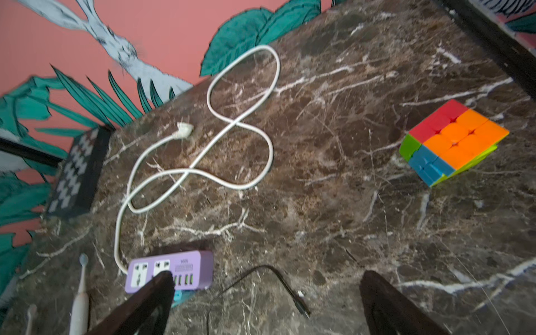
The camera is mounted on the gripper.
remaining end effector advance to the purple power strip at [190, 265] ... 0.13 metres
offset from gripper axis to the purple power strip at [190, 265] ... left: 0.12 metres, down: 0.16 metres
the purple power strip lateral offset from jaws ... left: 0.12 metres
